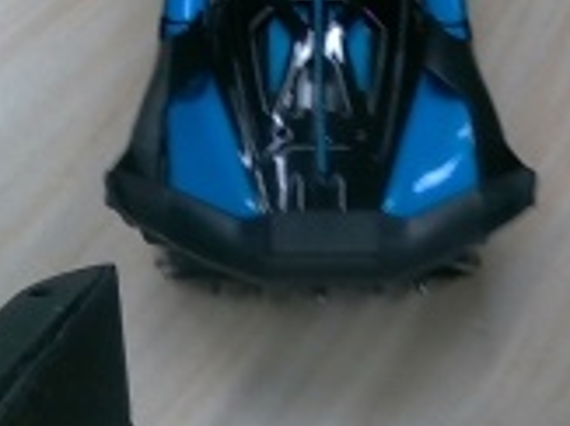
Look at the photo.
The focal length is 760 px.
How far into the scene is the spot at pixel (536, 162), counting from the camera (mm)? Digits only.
162
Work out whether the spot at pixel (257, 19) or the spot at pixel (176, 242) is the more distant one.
spot at pixel (257, 19)
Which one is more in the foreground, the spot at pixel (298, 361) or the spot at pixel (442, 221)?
spot at pixel (442, 221)
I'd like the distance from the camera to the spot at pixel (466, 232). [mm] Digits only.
115
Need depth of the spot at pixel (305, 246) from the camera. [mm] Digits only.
114
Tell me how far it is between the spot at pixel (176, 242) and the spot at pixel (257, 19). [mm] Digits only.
50
